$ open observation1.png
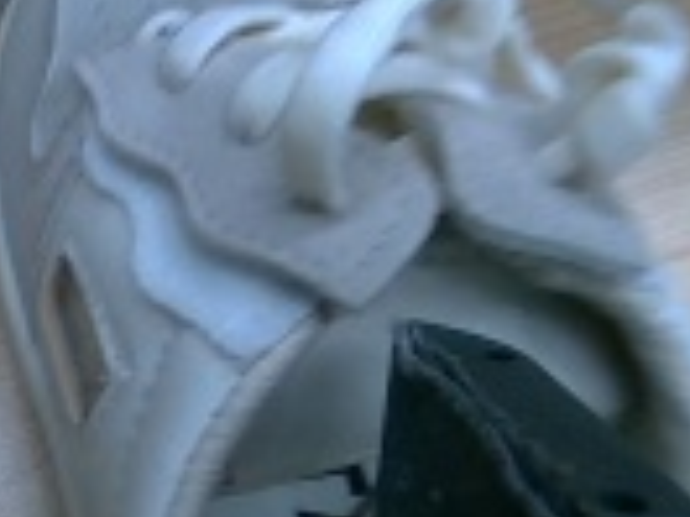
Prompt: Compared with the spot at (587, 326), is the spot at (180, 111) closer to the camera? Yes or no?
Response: No

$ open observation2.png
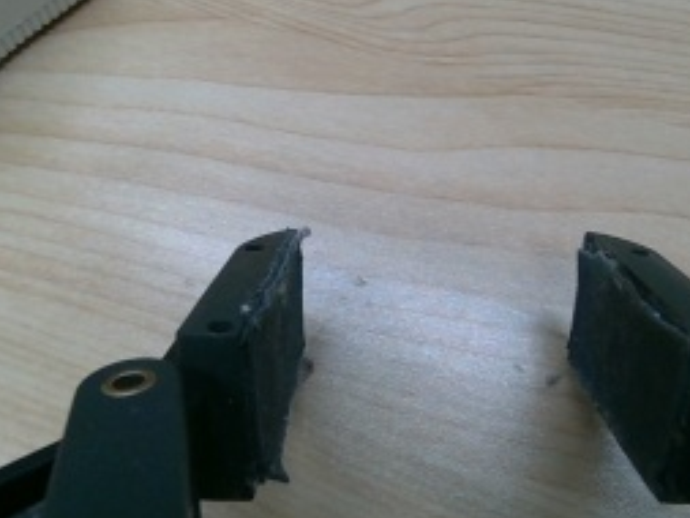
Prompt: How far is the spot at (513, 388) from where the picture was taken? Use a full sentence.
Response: Seen from the camera, the spot at (513, 388) lies at a depth of 10.4 cm.

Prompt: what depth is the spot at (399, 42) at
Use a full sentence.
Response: Seen from the camera, the spot at (399, 42) lies at a depth of 14.8 cm.

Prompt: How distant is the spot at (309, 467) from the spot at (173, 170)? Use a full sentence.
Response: Measured point to point, the spot at (173, 170) and the spot at (309, 467) are 7.0 cm apart.

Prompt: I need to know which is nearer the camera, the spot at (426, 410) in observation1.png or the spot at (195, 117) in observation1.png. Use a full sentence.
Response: The spot at (426, 410) in observation1.png and the spot at (195, 117) in observation1.png differ in depth, and the closer of them is the spot at (426, 410) in observation1.png.

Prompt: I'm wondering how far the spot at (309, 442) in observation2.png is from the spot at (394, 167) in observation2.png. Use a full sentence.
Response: The distance from the spot at (394, 167) in observation2.png to the spot at (309, 442) in observation2.png is 6.0 cm.

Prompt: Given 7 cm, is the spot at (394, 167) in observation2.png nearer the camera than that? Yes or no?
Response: No

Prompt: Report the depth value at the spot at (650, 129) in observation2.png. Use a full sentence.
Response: The z-distance from the camera to the spot at (650, 129) in observation2.png is 13.0 cm.

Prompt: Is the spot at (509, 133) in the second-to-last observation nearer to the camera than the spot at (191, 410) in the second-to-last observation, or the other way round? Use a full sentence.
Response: Between the spot at (509, 133) in the second-to-last observation and the spot at (191, 410) in the second-to-last observation, the nearer to the camera turns out to be the spot at (191, 410) in the second-to-last observation.

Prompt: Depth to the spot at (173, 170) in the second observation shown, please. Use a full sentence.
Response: Relative to the camera, the spot at (173, 170) in the second observation shown sits at a depth of 13.2 cm.

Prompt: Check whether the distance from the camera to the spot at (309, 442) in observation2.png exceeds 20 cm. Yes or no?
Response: No

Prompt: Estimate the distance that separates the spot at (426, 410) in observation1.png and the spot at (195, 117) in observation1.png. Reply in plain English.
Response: Straight-line distance, the spot at (426, 410) in observation1.png to the spot at (195, 117) in observation1.png: 4.4 cm.

